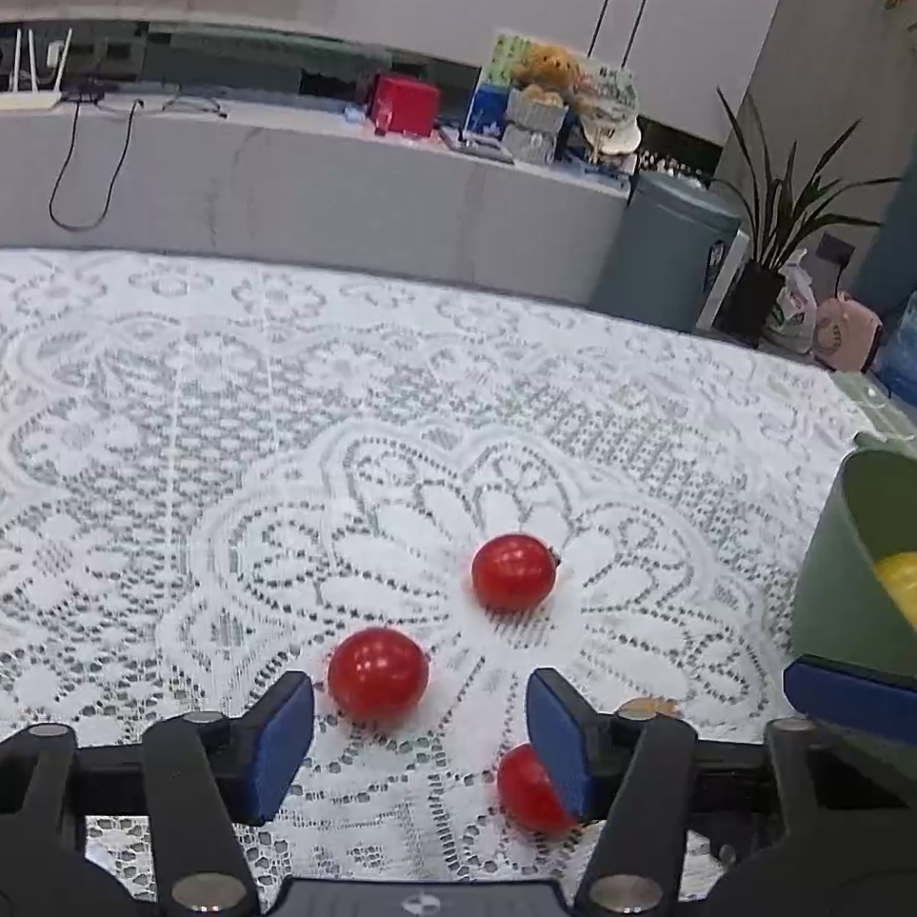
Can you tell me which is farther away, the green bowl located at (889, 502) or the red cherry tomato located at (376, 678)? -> green bowl
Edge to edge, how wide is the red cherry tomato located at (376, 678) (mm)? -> 31
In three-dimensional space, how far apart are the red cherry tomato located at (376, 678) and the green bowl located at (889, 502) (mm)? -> 275
